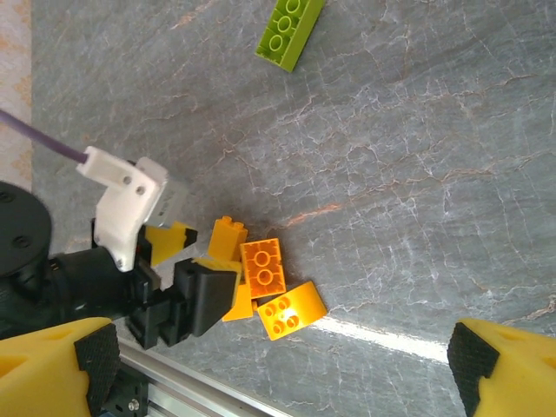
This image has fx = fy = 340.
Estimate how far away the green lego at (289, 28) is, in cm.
29.9
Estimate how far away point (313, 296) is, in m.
0.291
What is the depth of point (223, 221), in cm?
33.6
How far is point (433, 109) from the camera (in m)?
0.243
